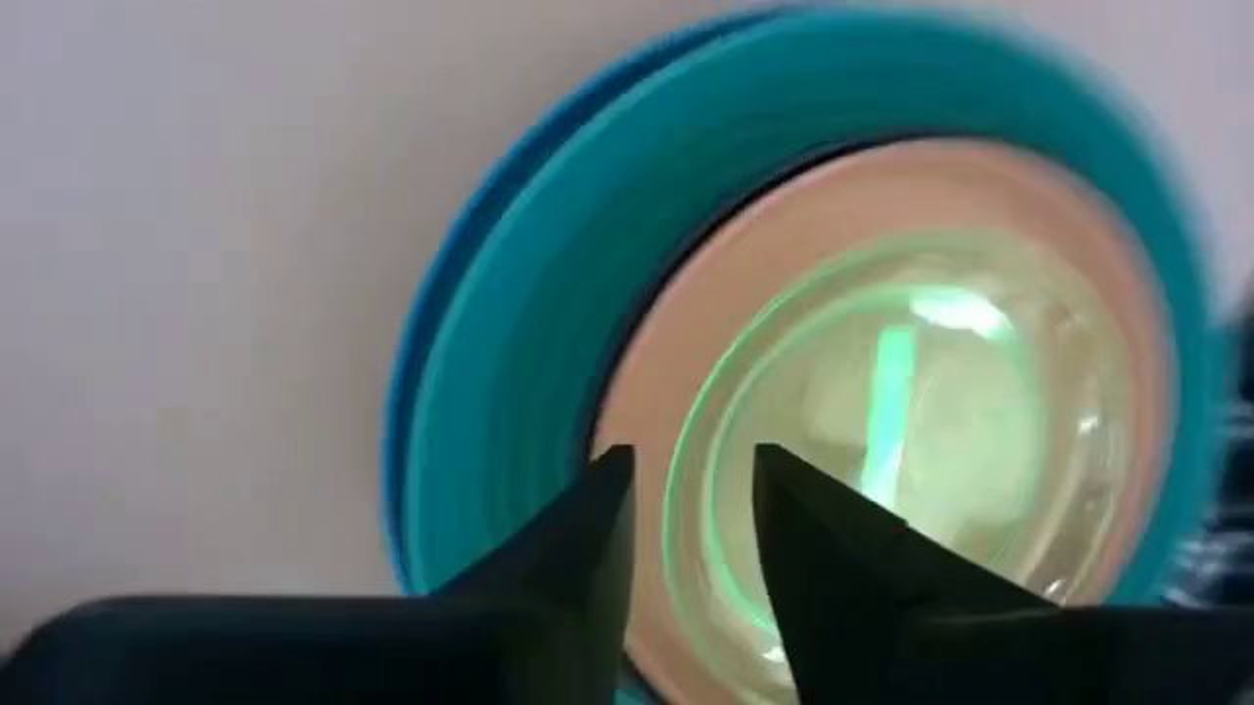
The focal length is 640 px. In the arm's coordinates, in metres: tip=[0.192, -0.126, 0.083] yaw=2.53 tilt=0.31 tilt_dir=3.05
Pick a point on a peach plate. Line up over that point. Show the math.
Peach plate: at (647, 373)
Where the gripper would land: (608, 388)
Gap right in the picture ≈ 0.011 m
Gap up in the picture ≈ 0.004 m
Picture right, in the arm's axes = (cos(yaw), sin(yaw)) = (cos(2.53), sin(2.53)) = (-0.819, 0.574)
Picture up, in the arm's axes = (-sin(yaw), cos(yaw)) = (-0.574, -0.819)
Move = gap right × picture right + gap up × picture up = 0.011 × (-0.819, 0.574) + 0.004 × (-0.574, -0.819) = (-0.011, 0.003) m
Goal = tip + move = (0.192, -0.126) + (-0.011, 0.003) = (0.181, -0.123) m
Length of the move = √((-0.011)² + 0.003²) = 0.011 m
Lined up to begin with (within 0.02 m)? 0.011 < 0.02, so yes
